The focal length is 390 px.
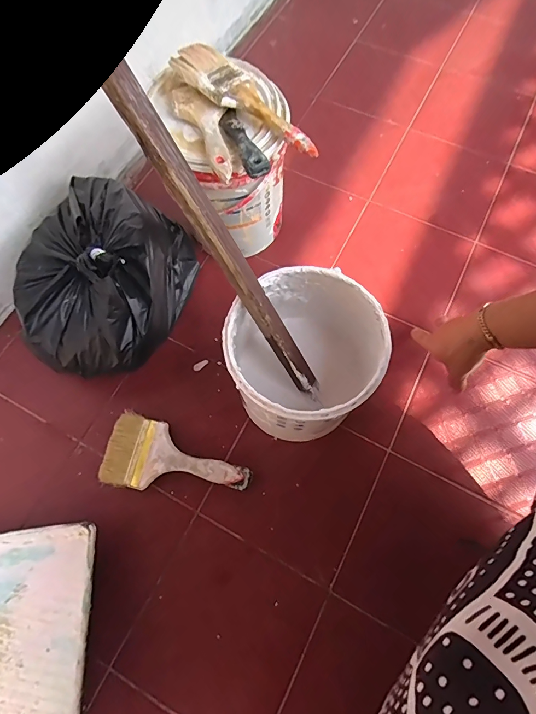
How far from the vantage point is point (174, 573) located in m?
0.509

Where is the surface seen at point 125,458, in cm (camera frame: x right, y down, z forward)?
(-20.0, 14.3, 54.3)

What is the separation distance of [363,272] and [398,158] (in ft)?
0.827

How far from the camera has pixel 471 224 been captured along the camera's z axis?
68.1 cm

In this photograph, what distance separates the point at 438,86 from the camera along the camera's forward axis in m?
0.810

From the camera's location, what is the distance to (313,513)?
529 millimetres

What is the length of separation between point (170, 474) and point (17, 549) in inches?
8.27

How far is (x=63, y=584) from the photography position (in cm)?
48.2

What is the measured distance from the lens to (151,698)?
45.8 centimetres

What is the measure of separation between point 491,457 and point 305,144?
497 millimetres

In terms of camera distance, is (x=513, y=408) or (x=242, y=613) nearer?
(x=242, y=613)

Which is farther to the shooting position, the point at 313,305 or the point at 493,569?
the point at 313,305

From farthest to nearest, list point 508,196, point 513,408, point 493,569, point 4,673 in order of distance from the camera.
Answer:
1. point 508,196
2. point 513,408
3. point 4,673
4. point 493,569

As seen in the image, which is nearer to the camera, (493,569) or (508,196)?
(493,569)

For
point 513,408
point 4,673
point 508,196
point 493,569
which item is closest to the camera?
point 493,569

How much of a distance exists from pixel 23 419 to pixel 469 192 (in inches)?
33.15

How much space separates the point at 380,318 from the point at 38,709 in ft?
1.924

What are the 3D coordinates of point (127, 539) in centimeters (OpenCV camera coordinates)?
(-18.8, 24.5, 51.7)

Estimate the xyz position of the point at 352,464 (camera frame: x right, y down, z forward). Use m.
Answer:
(0.121, 0.154, 0.552)

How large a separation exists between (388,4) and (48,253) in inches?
37.12

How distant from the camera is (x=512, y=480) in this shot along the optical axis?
0.544 metres

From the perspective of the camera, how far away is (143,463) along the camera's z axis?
1.759ft

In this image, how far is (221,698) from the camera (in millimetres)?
458
